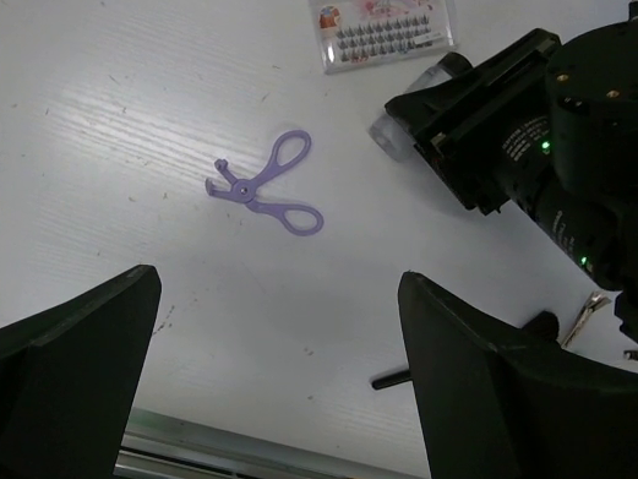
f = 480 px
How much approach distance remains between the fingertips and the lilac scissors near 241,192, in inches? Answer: 7.1
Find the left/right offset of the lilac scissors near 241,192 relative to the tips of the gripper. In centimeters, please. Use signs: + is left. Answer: 3.8
